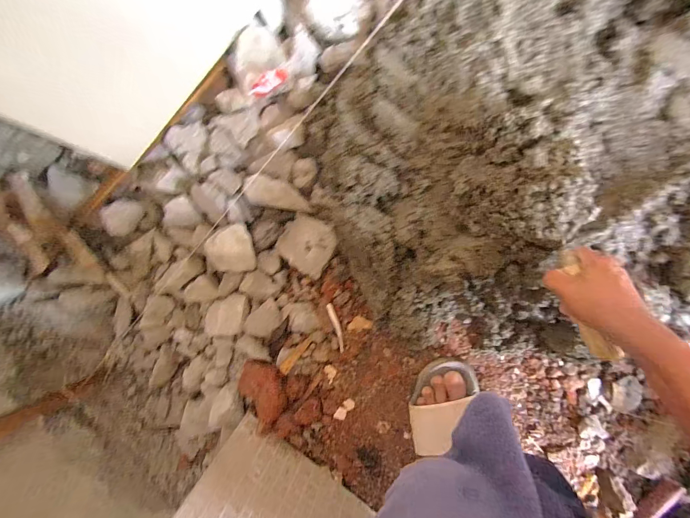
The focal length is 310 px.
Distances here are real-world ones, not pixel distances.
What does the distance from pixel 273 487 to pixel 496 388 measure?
15.54 inches

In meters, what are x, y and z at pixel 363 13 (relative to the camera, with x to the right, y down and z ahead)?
(0.029, -0.380, 0.479)

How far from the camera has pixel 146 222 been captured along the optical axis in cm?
57.7

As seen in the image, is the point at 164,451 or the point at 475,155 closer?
the point at 475,155

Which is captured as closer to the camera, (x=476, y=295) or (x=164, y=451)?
(x=476, y=295)

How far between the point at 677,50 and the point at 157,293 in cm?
87.3

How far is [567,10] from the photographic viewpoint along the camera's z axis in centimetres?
41.8

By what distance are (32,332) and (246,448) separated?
47.4 cm

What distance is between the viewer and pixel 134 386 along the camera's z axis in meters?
0.67

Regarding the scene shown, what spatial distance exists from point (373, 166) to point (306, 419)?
1.416ft

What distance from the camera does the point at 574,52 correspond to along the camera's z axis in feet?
1.40

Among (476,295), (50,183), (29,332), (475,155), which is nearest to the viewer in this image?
(475,155)

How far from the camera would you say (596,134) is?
43.7cm

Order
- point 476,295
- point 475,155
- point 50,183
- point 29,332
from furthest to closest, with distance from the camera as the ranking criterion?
1. point 29,332
2. point 50,183
3. point 476,295
4. point 475,155

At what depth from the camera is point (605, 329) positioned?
1.057 ft

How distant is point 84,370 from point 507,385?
797mm

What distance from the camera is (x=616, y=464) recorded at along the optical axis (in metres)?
0.53

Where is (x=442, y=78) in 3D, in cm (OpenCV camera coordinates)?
(14.1, -26.2, 44.7)

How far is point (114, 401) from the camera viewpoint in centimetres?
63.1

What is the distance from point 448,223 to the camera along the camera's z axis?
0.45 meters

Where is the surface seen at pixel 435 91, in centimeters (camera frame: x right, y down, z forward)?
(13.2, -24.4, 45.1)

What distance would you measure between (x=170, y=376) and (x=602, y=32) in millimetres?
916

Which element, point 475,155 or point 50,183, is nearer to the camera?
point 475,155
